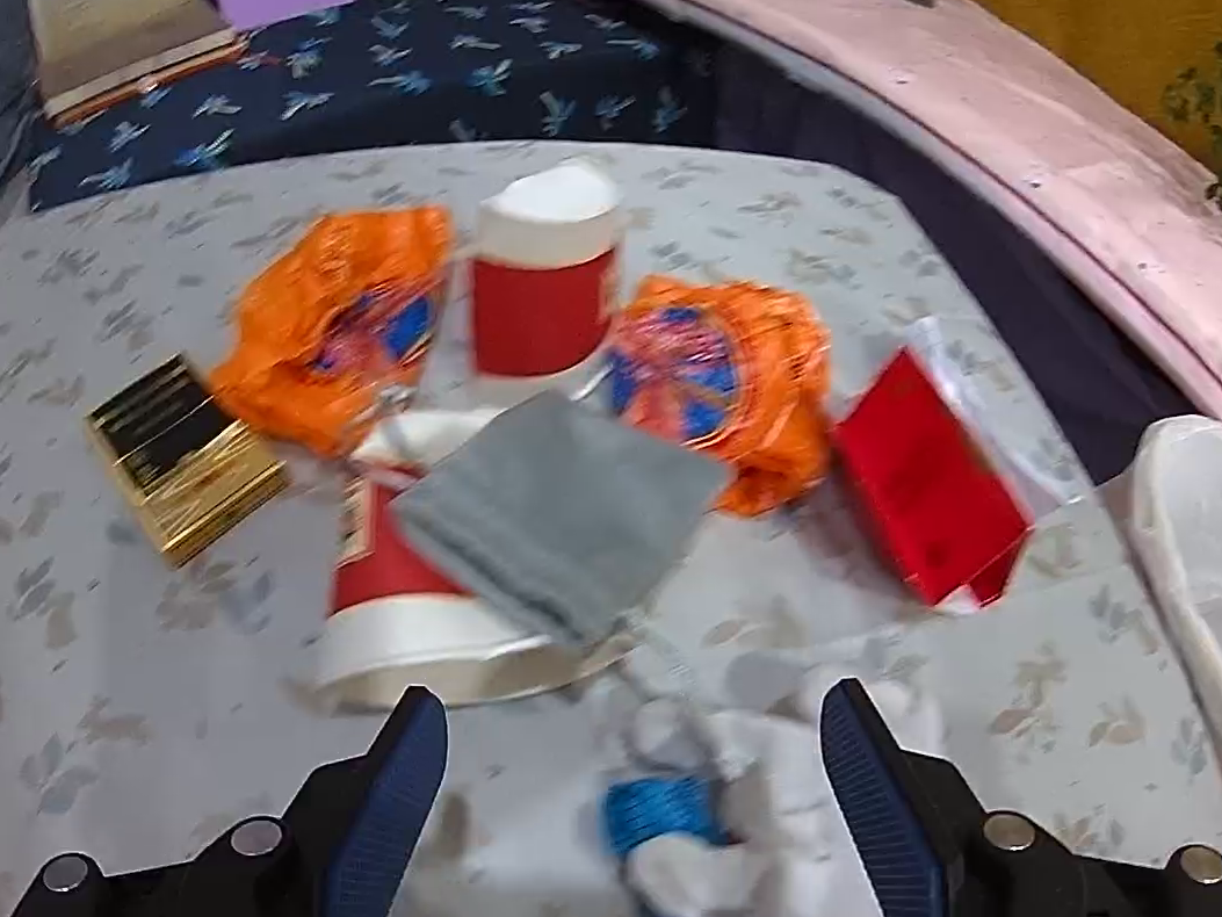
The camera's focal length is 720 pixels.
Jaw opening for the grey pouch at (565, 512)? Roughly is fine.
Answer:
Roughly 70 millimetres
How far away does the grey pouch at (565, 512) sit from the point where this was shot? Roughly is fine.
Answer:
Roughly 208 millimetres
